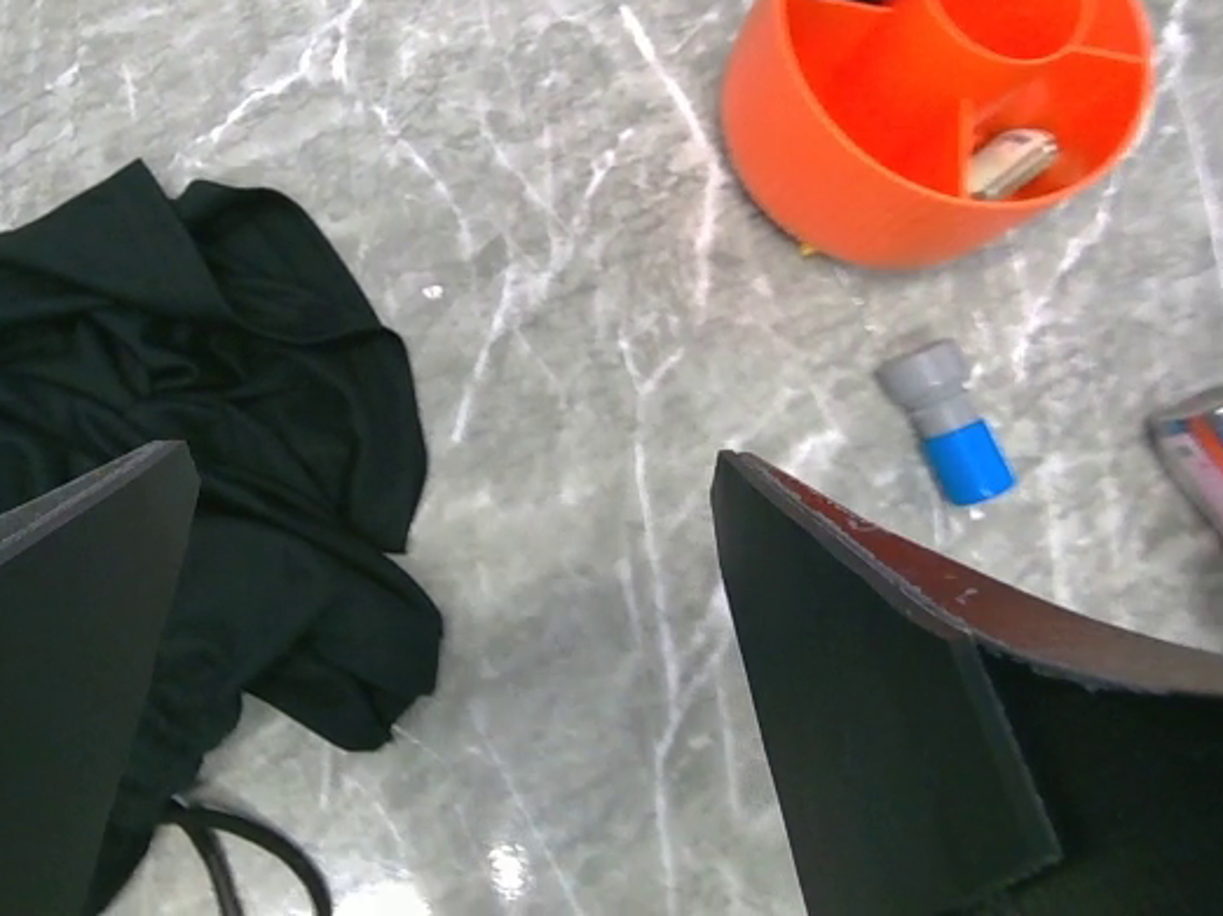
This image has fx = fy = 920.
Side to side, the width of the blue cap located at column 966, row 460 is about 2.8 cm.
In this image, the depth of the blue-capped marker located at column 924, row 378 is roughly 38.3 cm.
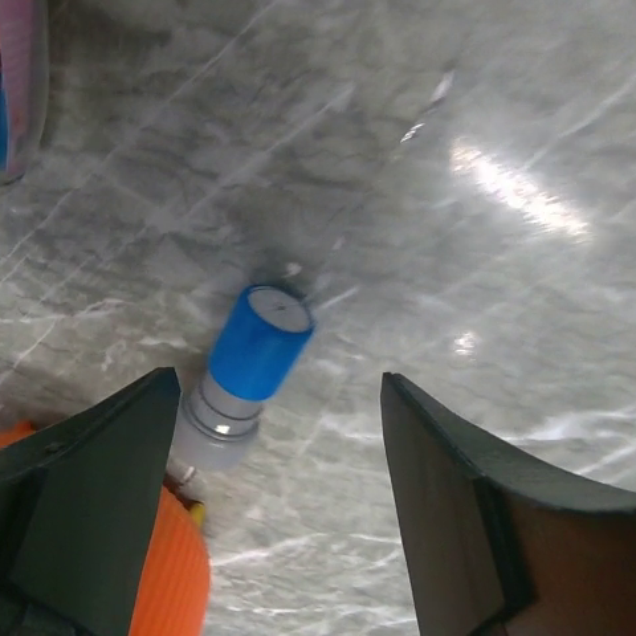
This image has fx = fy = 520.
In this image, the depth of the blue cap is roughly 16.0 cm.
